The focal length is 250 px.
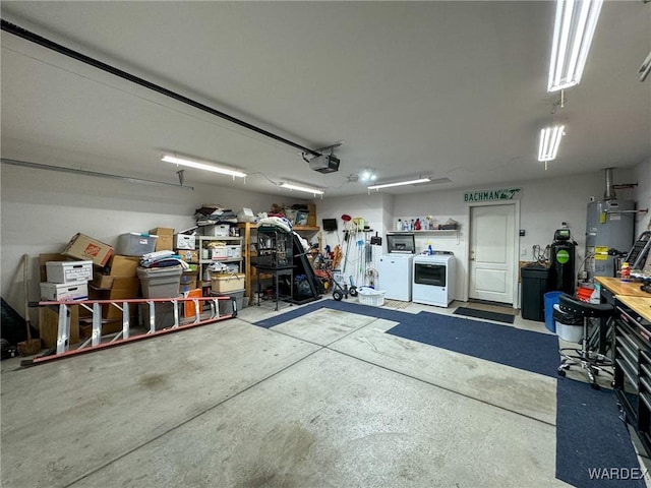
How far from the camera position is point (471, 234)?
5.59 metres

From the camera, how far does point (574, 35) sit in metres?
1.19

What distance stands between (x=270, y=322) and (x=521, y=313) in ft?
14.7

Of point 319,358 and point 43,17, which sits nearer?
point 43,17

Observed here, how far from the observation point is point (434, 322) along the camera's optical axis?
14.0 ft

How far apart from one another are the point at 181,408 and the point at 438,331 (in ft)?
11.3

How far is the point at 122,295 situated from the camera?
3.98 meters

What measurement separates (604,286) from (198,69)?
13.7ft

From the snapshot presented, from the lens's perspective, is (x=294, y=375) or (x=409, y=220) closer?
(x=294, y=375)

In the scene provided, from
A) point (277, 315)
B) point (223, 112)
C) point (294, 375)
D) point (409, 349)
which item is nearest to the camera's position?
point (223, 112)

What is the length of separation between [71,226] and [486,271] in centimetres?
758

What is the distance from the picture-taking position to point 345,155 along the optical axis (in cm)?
338

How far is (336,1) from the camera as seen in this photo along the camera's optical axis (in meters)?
1.19

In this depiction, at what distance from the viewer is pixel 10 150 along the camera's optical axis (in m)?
3.22

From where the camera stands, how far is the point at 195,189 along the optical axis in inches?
207

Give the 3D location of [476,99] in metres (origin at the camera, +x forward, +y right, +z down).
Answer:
(2.00, 1.21, -1.16)

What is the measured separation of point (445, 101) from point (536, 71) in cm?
57

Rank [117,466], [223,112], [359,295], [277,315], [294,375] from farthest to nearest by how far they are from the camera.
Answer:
[359,295]
[277,315]
[294,375]
[223,112]
[117,466]

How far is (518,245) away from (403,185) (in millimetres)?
2567

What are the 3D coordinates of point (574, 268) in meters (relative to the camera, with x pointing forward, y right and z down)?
(4.35, 4.32, 0.43)

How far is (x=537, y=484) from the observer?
57.5 inches

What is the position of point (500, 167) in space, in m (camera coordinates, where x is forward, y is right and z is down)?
(3.94, 2.76, -1.21)

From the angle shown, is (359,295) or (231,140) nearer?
(231,140)
